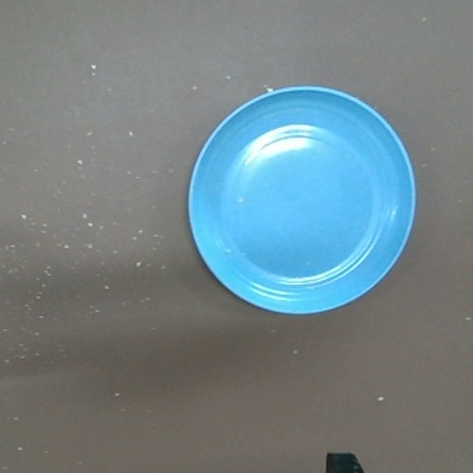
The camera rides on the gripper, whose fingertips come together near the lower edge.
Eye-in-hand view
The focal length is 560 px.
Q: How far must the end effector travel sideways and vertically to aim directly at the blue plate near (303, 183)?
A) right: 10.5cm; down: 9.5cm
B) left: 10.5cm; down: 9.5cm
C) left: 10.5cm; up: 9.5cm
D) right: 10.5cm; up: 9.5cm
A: D
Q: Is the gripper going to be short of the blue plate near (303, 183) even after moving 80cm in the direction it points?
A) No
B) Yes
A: A
